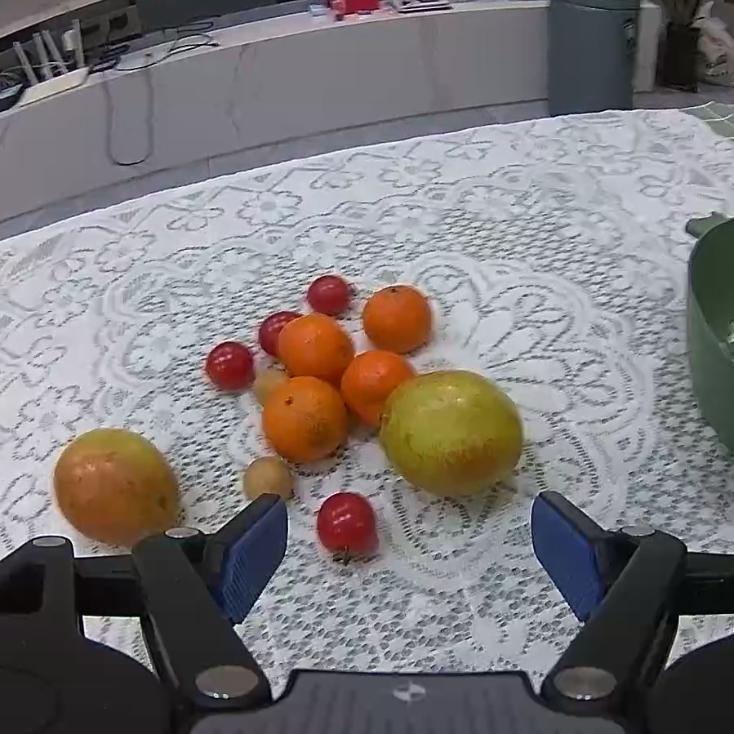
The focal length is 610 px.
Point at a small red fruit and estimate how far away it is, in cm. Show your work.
Pixel: (348, 531)
Edges: (345, 492), (348, 557)
Apparent span = √((348 − 345)² + (557 − 492)²) = 65 px
Physical span ≈ 3.2 cm
Depth = focal length × physical span / apparent span = 610 × 3.2 / 65 = 30.0 cm
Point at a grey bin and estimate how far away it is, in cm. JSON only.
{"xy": [593, 15], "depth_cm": 132.7}
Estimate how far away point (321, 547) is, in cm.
29.8
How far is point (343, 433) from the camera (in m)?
0.32
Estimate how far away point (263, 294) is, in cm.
44.8
